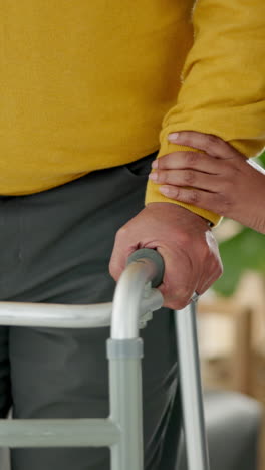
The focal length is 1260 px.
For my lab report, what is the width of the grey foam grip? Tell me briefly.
A gripper closing on the grey foam grip needs an opening of about 0.036 m.
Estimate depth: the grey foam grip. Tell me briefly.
From where the picture was taken, the grey foam grip is about 1.188 m away.
